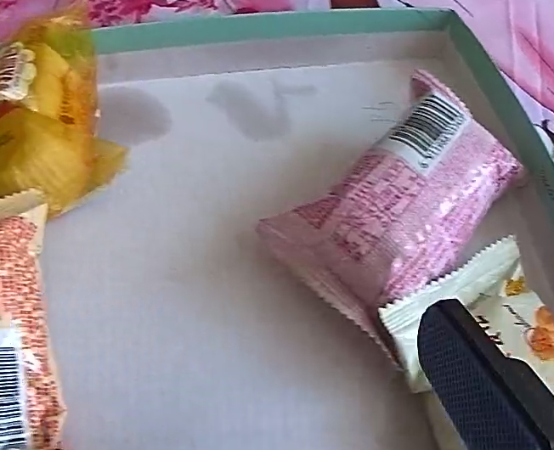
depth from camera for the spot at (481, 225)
Depth: 205 millimeters.
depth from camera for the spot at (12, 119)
Depth: 159 millimeters.
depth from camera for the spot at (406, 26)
Depth: 243 millimeters.
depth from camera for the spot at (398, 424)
Depth: 162 millimeters.
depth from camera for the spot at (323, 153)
Depth: 223 millimeters.
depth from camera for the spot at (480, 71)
Depth: 229 millimeters.
